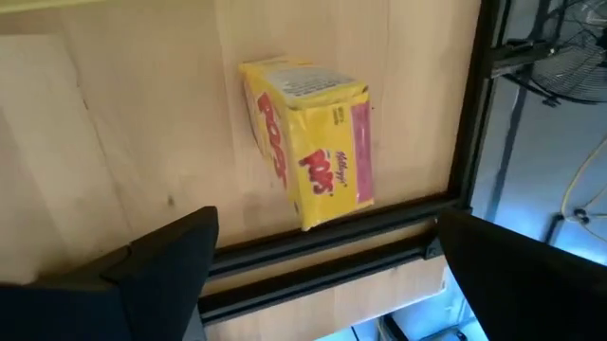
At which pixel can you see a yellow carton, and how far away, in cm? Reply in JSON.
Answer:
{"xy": [308, 142], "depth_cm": 14.0}

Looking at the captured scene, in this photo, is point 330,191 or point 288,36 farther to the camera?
point 288,36

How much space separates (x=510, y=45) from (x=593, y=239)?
2.973 m

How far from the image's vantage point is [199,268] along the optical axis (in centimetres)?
9.2

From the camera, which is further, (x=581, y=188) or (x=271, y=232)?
(x=581, y=188)

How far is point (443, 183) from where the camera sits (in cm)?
36.3

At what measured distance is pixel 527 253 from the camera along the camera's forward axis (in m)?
0.070

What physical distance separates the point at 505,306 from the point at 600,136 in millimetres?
2592

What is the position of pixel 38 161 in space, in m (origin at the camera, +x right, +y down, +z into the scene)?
(-0.183, -0.005, 0.212)

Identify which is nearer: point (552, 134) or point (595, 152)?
point (552, 134)

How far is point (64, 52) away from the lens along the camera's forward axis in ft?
0.635

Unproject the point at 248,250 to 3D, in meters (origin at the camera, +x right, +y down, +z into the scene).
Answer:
(-0.051, 0.077, 0.290)

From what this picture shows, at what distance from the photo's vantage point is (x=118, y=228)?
25.0 cm

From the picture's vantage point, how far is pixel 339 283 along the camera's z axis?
1.101 feet

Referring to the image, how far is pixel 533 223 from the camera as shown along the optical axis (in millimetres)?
2041

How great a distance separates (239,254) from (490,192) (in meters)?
1.852

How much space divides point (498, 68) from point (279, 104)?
0.823 ft

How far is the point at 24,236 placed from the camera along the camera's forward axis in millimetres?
228
